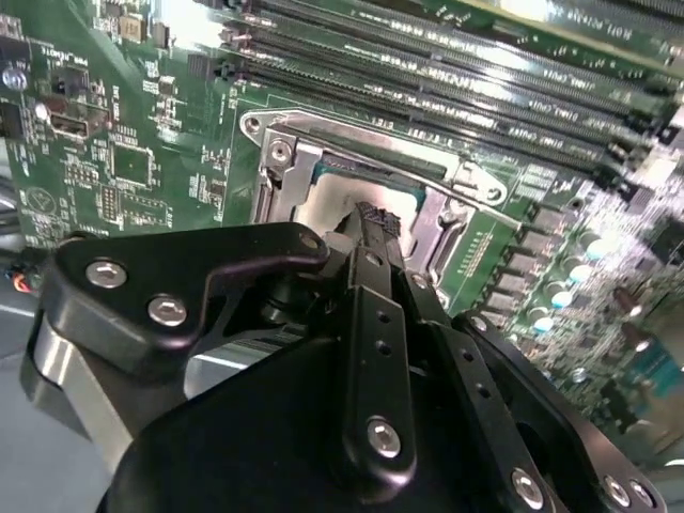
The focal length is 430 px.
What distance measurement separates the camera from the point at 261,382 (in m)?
0.071

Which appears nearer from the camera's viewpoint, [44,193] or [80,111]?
[80,111]

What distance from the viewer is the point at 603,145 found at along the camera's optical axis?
0.145m

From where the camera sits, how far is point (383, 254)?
0.436ft

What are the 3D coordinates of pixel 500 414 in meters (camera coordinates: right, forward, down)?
(0.030, 0.079, 0.030)

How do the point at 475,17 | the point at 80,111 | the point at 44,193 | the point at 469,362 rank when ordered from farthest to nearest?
the point at 44,193
the point at 80,111
the point at 475,17
the point at 469,362

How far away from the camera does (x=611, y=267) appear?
175 millimetres

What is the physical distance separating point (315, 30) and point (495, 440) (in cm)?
12.6

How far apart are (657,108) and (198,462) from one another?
0.539 ft

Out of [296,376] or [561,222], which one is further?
[561,222]

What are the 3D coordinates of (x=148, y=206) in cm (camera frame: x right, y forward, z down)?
(-8.0, 17.7, -2.0)

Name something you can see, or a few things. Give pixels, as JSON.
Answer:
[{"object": "thin wire lever", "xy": [481, 206]}]

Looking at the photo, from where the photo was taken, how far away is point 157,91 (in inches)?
5.95

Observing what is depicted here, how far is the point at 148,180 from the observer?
0.170 meters

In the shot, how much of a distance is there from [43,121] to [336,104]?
0.113m

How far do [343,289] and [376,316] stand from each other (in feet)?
0.058

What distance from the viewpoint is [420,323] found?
10.5 centimetres

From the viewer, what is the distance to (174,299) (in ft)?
0.237
